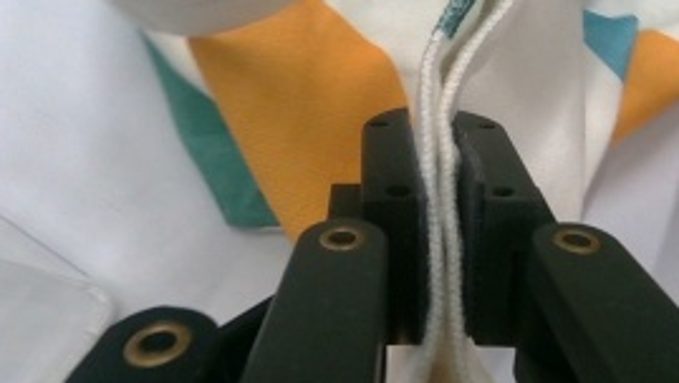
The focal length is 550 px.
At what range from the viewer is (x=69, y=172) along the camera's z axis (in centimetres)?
19.8

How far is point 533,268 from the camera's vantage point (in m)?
0.073

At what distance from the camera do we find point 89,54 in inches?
8.42

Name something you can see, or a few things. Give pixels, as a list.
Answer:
- cloth bag (362, 59)

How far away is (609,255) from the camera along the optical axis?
0.232 ft

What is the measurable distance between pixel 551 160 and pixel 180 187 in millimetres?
123

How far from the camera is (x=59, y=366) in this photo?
17.7 centimetres

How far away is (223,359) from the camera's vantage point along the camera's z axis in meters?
0.066

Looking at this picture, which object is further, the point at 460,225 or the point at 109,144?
the point at 109,144

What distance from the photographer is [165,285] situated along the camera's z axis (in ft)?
0.605

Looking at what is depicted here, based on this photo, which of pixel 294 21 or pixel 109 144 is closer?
pixel 294 21

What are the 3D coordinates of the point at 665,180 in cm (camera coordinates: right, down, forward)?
(11.7, -0.4, 18.6)

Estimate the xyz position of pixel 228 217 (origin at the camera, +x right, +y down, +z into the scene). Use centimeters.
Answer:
(-3.6, 0.9, 18.7)

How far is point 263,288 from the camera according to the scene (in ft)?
0.600

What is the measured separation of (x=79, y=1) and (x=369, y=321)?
0.689 ft

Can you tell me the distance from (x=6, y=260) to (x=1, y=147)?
4.2cm

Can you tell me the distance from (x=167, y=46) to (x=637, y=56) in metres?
0.157
